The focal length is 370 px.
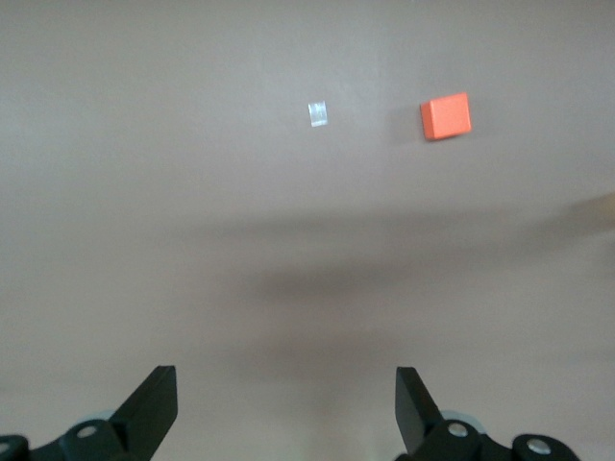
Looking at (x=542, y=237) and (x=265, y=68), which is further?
(x=542, y=237)

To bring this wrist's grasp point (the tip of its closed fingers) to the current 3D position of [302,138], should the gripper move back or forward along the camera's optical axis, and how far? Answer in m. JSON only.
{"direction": "forward", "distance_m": 0.379}

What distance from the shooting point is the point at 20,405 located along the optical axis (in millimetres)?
675

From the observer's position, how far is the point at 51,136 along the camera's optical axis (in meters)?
0.551

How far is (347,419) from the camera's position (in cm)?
66.1

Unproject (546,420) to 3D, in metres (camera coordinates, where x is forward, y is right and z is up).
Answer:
(0.649, 0.415, -0.327)

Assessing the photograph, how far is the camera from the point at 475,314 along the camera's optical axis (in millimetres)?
604

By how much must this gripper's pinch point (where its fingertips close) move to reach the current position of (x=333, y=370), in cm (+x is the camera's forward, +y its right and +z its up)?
(47.3, 5.0, -17.0)

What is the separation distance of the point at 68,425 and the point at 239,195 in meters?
0.546

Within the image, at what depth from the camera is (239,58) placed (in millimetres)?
517

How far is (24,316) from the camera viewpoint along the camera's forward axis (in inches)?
24.72

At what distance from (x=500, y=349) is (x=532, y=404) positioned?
128 millimetres

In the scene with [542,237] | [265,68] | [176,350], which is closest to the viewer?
[265,68]

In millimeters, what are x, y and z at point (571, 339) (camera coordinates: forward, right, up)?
(611, 432, -174)

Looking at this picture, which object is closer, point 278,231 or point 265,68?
point 265,68

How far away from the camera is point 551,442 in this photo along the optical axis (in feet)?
0.312

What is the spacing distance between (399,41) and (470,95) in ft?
0.410

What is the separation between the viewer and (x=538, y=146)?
536mm

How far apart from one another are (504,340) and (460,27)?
48.6cm

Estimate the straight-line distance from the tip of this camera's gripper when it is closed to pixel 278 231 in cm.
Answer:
42.2

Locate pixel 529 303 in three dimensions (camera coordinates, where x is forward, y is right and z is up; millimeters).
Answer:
(597, 355, -112)

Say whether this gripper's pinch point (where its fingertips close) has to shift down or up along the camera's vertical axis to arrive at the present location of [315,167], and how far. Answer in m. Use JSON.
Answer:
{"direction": "up", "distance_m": 0.162}

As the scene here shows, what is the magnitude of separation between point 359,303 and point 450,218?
194 millimetres

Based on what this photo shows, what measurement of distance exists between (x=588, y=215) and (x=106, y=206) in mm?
739

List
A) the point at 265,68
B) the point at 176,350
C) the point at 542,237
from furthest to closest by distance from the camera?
the point at 176,350, the point at 542,237, the point at 265,68

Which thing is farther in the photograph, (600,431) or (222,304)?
(600,431)

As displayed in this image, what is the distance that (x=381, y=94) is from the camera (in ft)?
1.721
